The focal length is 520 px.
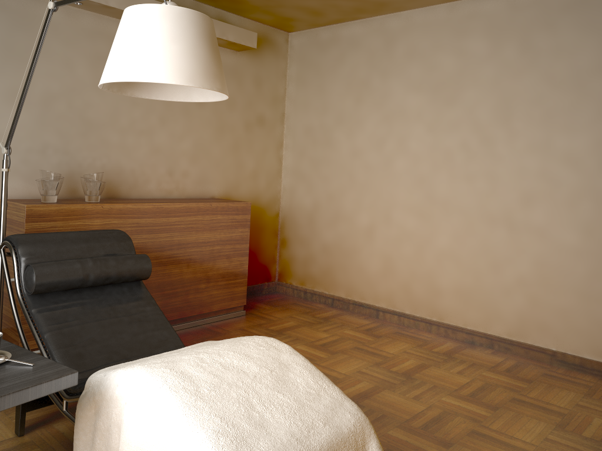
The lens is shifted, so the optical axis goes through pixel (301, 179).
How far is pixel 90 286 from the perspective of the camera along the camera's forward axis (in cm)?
237

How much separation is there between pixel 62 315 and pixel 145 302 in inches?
15.5

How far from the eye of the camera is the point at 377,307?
13.8ft

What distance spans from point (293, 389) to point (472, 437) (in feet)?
3.68

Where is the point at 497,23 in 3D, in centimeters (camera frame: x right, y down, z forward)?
(137, -109, 362)

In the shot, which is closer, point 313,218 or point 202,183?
point 202,183

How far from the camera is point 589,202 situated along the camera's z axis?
3.21 metres

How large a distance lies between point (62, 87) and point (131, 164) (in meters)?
0.71

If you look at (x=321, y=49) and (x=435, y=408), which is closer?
(x=435, y=408)

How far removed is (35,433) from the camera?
218cm

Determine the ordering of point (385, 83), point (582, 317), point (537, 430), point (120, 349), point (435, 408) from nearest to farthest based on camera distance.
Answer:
point (120, 349) → point (537, 430) → point (435, 408) → point (582, 317) → point (385, 83)

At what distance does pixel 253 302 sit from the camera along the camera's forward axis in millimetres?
4528

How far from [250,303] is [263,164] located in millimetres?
1254

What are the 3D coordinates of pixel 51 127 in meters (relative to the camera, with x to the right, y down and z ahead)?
(-1.61, -0.33, 3.35)

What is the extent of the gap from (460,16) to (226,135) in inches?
82.0

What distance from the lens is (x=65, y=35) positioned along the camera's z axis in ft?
11.1

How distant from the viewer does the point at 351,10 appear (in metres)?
4.18

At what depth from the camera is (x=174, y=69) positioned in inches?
65.3

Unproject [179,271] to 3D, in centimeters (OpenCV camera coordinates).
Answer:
(-85, 64, 362)

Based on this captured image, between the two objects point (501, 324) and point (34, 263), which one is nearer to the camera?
point (34, 263)

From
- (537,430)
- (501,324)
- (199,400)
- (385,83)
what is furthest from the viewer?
(385,83)

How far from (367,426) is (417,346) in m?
1.98

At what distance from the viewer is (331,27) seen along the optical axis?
4.61 m
